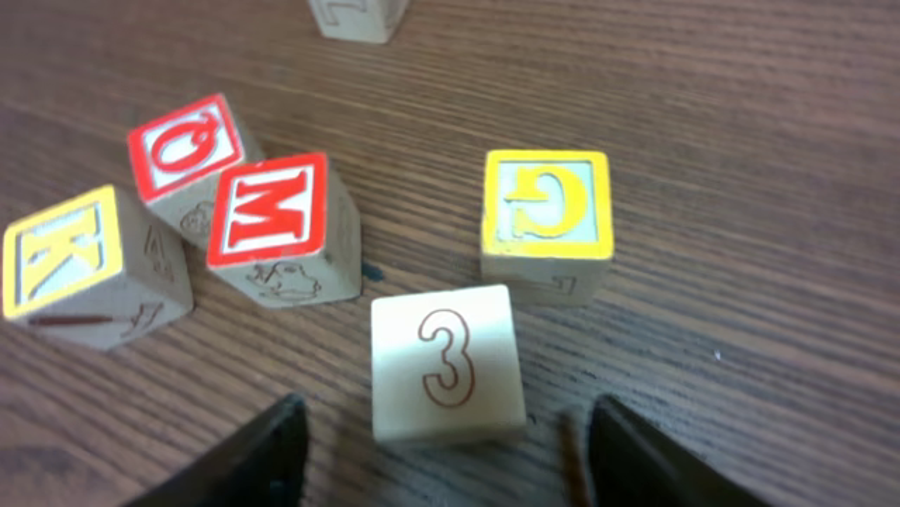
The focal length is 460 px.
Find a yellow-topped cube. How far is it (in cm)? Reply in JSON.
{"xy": [549, 241], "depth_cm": 10.2}
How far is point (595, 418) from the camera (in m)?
0.091
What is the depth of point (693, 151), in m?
0.146
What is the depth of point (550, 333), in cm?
12.4
